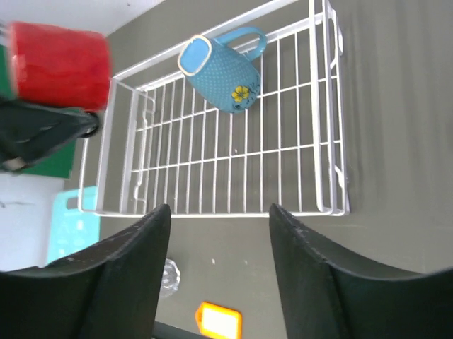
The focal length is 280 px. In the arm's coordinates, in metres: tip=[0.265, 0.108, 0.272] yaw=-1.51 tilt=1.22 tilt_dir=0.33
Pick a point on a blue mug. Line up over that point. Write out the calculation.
Blue mug: at (224, 75)
Spot straight below the gripper: (337, 230)
Gap right in the picture ~ -0.093 m
Gap up in the picture ~ 0.192 m
Picture right, in the arm's axes = (cos(yaw), sin(yaw)) = (cos(-1.51), sin(-1.51)) = (0.061, -0.998)
Picture up, in the arm's axes = (-sin(yaw), cos(yaw)) = (0.998, 0.061)
Move = gap right * picture right + gap up * picture up = -0.093 * (0.061, -0.998) + 0.192 * (0.998, 0.061) = (0.186, 0.105) m
New position = tip + move = (0.265, 0.108) + (0.186, 0.105) = (0.451, 0.213) m
Length of the move = sqrt(0.186**2 + 0.105**2) = 0.214 m
Lined up already (within 0.02 m)? 0.214 >= 0.02, so no
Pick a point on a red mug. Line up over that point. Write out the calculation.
Red mug: at (60, 65)
Spot straight below the gripper: (337, 230)
Gap right in the picture ~ -0.170 m
Gap up in the picture ~ 0.145 m
Picture right, in the arm's axes = (cos(yaw), sin(yaw)) = (cos(-1.51), sin(-1.51)) = (0.061, -0.998)
Picture up, in the arm's axes = (-sin(yaw), cos(yaw)) = (0.998, 0.061)
Move = gap right * picture right + gap up * picture up = -0.170 * (0.061, -0.998) + 0.145 * (0.998, 0.061) = (0.134, 0.179) m
New position = tip + move = (0.265, 0.108) + (0.134, 0.179) = (0.399, 0.287) m
Length of the move = sqrt(0.134**2 + 0.179**2) = 0.224 m
Lined up already (within 0.02 m)? 0.224 >= 0.02, so no
